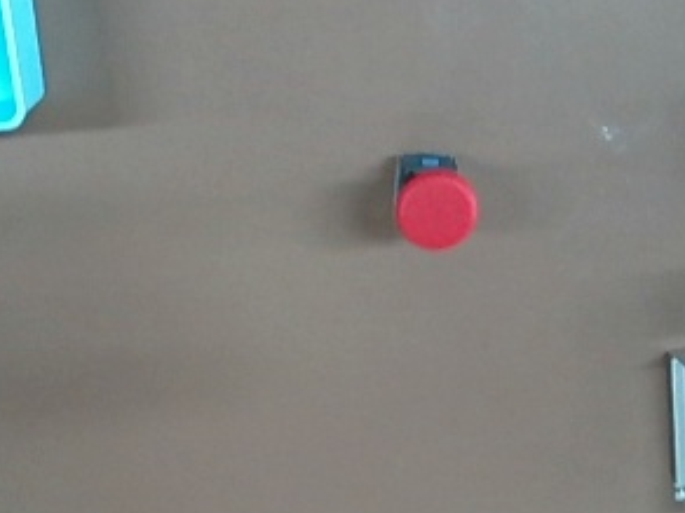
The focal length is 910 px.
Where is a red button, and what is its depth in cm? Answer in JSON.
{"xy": [435, 200], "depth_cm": 42.8}
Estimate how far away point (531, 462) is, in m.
0.544
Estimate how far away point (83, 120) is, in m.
0.493
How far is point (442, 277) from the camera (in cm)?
51.4
